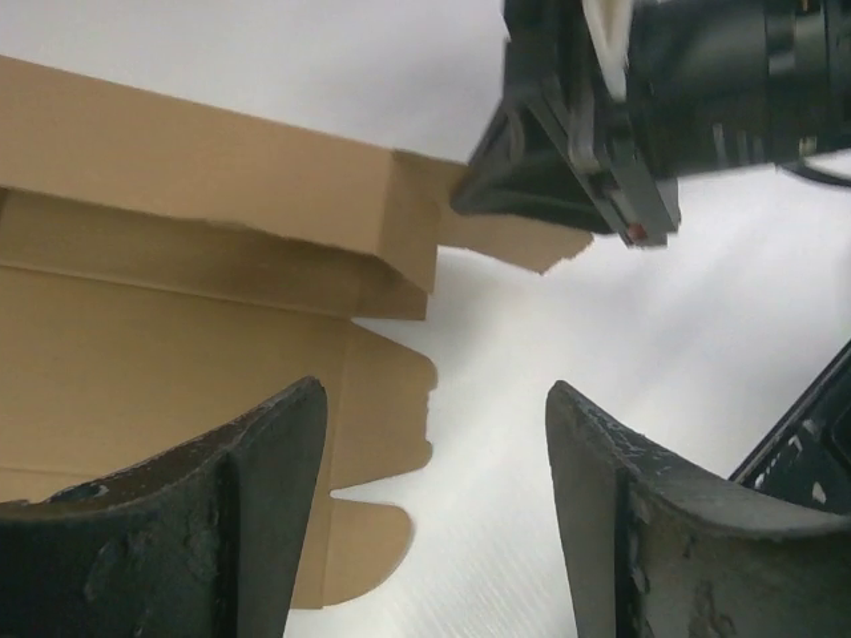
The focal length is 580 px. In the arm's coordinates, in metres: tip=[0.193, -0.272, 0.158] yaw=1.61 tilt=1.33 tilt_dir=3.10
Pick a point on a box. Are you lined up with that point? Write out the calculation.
Box: at (33, 371)
Going straight down, the gripper lands at: (357, 480)
Error right in the picture: about -0.151 m
Error up in the picture: about 0.040 m
Picture right, in the arm's axes = (cos(yaw), sin(yaw)) = (cos(1.61), sin(1.61)) = (-0.039, 0.999)
Picture up, in the arm's axes = (-sin(yaw), cos(yaw)) = (-0.999, -0.039)
Move = error right * picture right + error up * picture up = -0.151 * (-0.039, 0.999) + 0.040 * (-0.999, -0.039) = (-0.034, -0.152) m
Target = tip + move = (0.193, -0.272) + (-0.034, -0.152) = (0.159, -0.424) m
Length of the move = sqrt((-0.034)^2 + (-0.152)^2) = 0.156 m
Lined up (within 0.02 m)? 0.156 >= 0.02, so no
